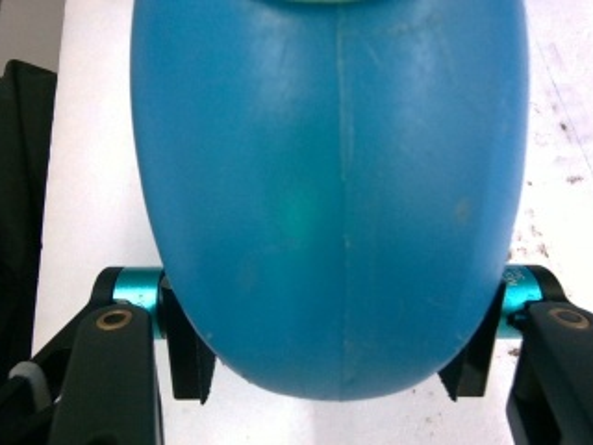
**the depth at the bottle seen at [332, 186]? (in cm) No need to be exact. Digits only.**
5

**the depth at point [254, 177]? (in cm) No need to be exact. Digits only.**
5

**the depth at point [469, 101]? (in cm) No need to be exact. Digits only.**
5

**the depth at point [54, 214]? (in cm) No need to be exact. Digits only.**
22

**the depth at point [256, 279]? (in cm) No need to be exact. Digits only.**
6

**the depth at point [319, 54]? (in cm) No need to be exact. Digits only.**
5

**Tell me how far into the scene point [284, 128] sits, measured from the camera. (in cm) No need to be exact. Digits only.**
5

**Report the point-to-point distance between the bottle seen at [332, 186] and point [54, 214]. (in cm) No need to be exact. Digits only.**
22

